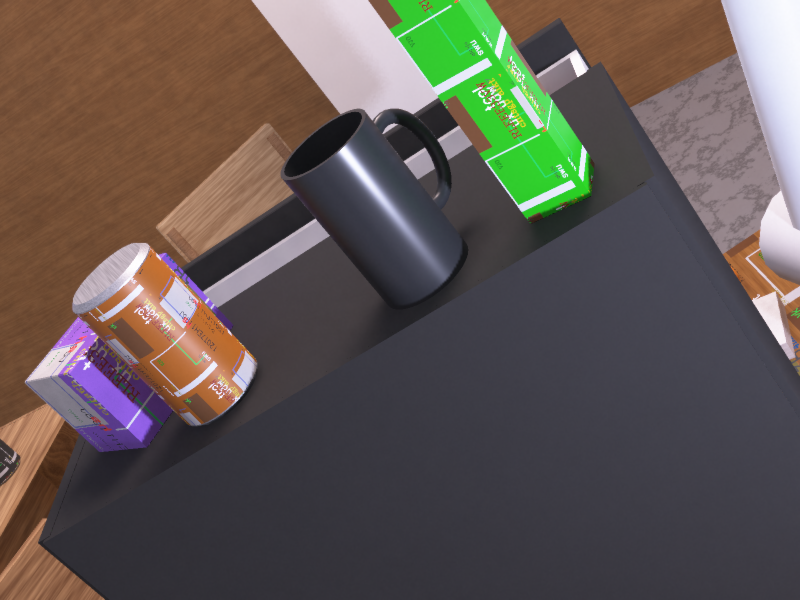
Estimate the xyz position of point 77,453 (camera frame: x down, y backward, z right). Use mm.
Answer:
(121, -878, -254)

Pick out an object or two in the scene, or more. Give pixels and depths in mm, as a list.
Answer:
- can (166, 334): 732 mm

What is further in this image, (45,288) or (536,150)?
(45,288)

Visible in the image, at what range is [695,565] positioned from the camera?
0.81m

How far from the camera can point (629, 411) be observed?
2.418ft

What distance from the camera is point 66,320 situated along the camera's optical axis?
4.76 meters

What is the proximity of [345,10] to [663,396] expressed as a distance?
1.41 meters

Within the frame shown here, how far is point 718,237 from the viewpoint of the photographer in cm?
290.7

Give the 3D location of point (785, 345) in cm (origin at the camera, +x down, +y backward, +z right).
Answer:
(5.0, -123.6, 42.7)

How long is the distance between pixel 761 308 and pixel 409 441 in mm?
695

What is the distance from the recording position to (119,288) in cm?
71.3

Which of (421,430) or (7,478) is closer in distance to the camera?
(421,430)

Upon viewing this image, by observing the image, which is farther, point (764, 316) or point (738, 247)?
point (738, 247)

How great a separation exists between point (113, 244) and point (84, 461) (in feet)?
12.26

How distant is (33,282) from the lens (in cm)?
465.6

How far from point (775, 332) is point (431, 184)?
58.6cm

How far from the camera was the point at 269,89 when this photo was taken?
3930 millimetres

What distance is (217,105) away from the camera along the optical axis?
4.00 m
